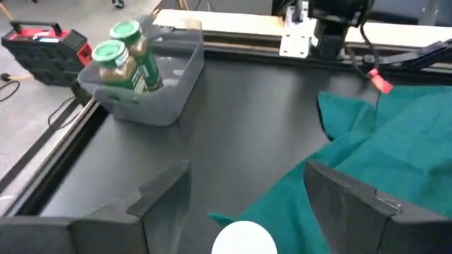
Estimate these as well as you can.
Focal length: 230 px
Am I to the right of the green cloth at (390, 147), meaning I should slide left? (yes/no) -> no
How far left/right must the TCP travel to sit in line with the green-capped jar at (126, 30)? -> left by 160 millimeters
In the approach direction, what's the distance between the fingertips and the green-capped jar at (126, 30)? -> 265 millimeters
60 millimeters forward along the gripper axis — would that still leave it short of the green cloth? (yes/no) -> yes
